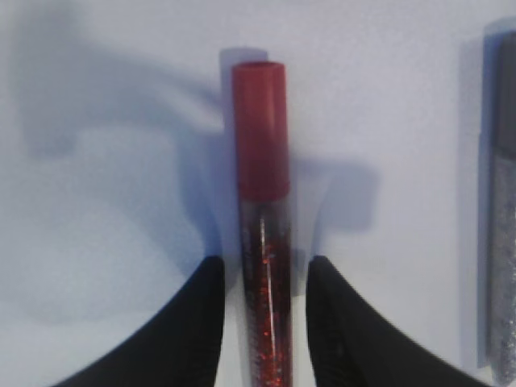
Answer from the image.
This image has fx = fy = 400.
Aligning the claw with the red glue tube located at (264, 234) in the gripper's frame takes 0 cm left and 2 cm up.
